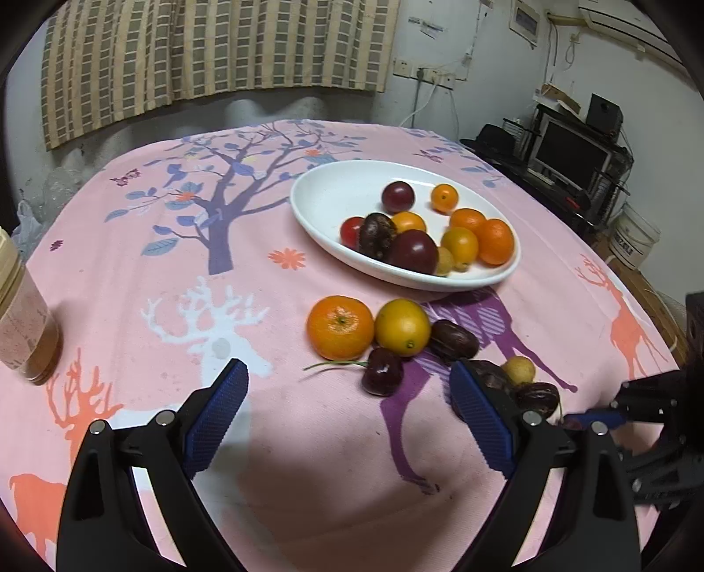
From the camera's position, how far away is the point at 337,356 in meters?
0.161

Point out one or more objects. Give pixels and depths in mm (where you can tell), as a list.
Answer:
- dark date-like fruit (454, 340): 161 mm
- yellow citrus (401, 327): 160 mm
- lidded jar (22, 308)
- white oval plate (326, 198): 303 mm

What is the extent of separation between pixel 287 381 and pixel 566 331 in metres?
0.264

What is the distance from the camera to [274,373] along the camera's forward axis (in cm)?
16.0

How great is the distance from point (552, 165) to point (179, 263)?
5.498ft

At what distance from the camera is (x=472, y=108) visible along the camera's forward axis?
41.83 inches

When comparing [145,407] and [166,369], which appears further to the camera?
[166,369]

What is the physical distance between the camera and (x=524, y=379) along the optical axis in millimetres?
152

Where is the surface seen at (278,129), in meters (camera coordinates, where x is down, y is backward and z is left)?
(-0.355, -0.509, 0.154)

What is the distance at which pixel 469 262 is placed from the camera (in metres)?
0.229

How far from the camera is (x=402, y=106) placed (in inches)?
39.61

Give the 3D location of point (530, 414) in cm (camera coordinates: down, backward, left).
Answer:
(4.0, -6.6, -5.9)

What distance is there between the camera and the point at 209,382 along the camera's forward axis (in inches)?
5.76

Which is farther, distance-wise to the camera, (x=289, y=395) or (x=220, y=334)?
(x=220, y=334)

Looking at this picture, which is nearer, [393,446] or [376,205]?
[393,446]

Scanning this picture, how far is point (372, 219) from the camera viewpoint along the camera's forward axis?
0.681ft

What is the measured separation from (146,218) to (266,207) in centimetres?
15.8

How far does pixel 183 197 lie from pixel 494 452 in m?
0.394
